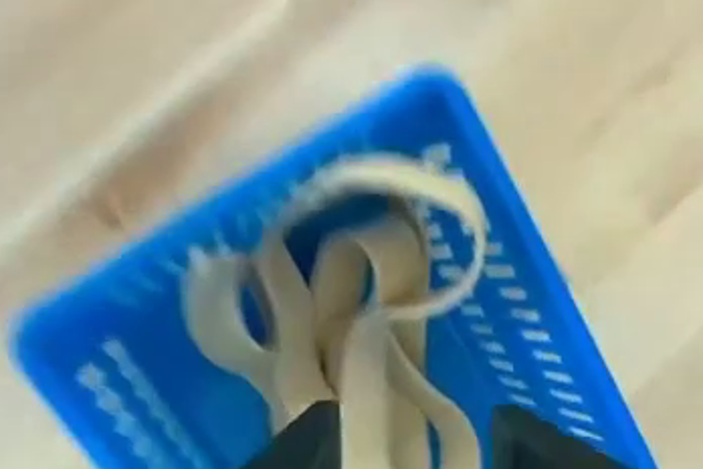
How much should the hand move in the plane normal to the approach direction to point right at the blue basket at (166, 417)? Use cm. left 6.3 centimetres and down 3.4 centimetres
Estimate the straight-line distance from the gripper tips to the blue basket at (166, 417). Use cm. 9.9 centimetres
